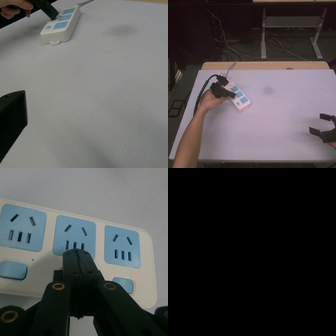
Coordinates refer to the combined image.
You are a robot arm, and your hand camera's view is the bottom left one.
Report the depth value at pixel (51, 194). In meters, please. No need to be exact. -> 0.16
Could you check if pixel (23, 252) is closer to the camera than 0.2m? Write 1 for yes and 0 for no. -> 1
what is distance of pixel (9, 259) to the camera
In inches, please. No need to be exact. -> 4
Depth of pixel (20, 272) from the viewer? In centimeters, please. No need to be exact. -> 10
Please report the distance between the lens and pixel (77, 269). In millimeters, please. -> 81
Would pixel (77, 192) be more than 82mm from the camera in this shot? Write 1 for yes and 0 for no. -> 1
